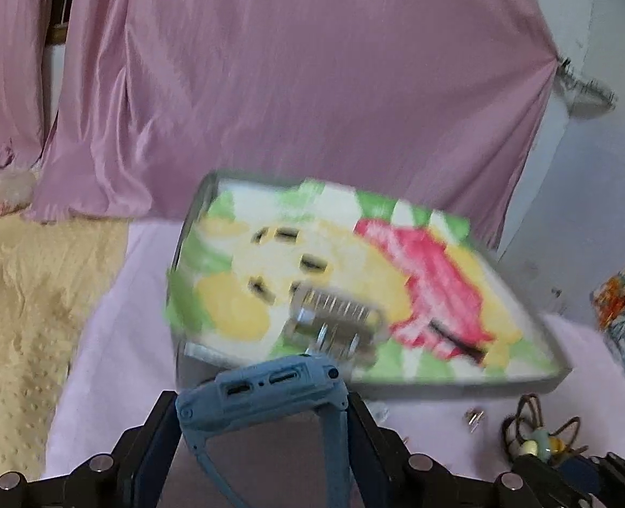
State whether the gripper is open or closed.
It is partly open, with its fingers apart on either side of an object.
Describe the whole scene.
A tray with a colorful yellow, green, white and pink lining sits on a pale cloth, with a shiny silver item on it. Pinkish-purple fabric hangs behind it, and a looped cord with beads lies to the lower right. In the foreground, the gripper's black fingers are on either side of a blue object with a strap-like band.
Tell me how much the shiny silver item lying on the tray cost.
I can't tell what it cost from the photo.
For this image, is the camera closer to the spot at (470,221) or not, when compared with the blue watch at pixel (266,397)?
nope
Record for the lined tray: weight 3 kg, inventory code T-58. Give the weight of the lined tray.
The lined tray weighs 3 kg according to the record.
